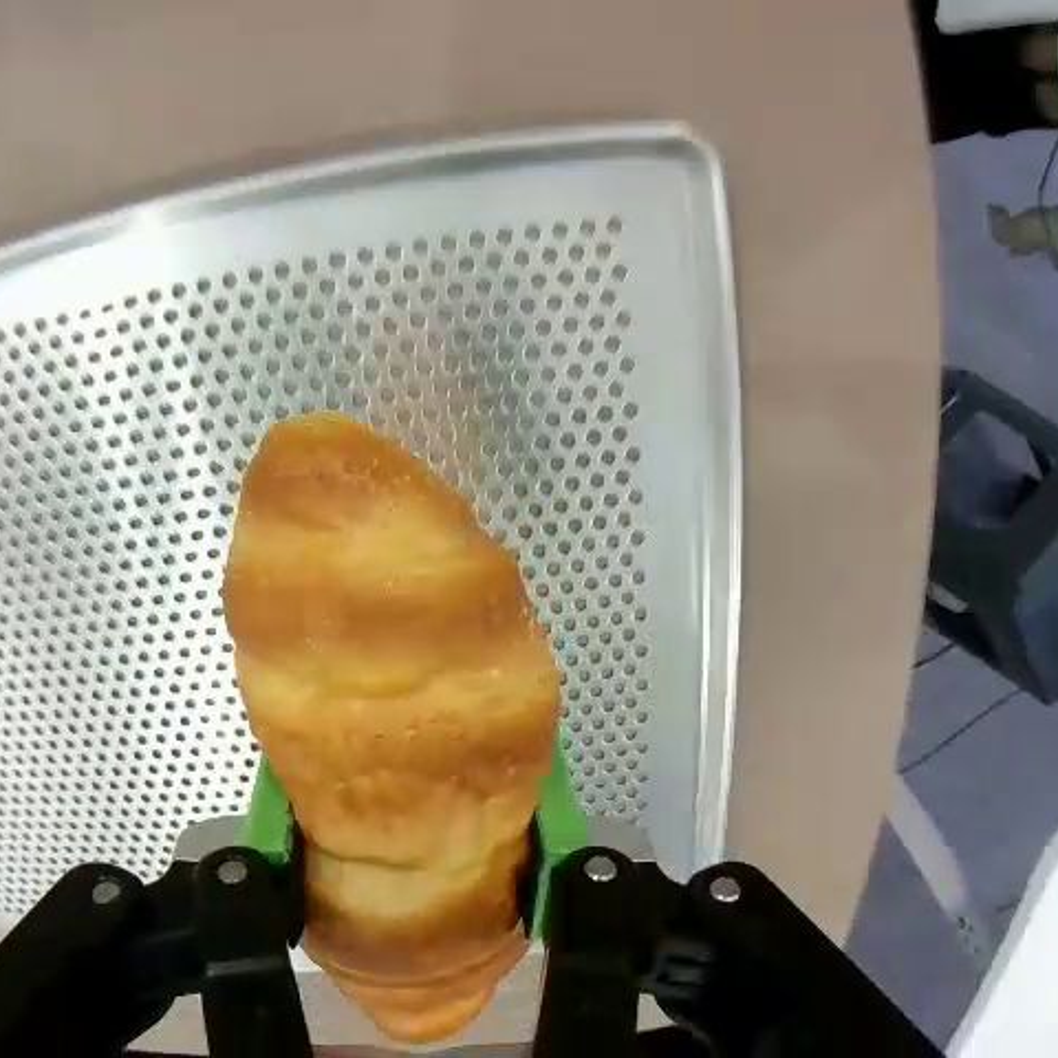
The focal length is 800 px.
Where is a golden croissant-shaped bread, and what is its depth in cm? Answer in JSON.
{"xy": [393, 655], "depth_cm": 11.0}
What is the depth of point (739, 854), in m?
0.304
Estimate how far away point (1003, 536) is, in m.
0.798
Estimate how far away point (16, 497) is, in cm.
25.4
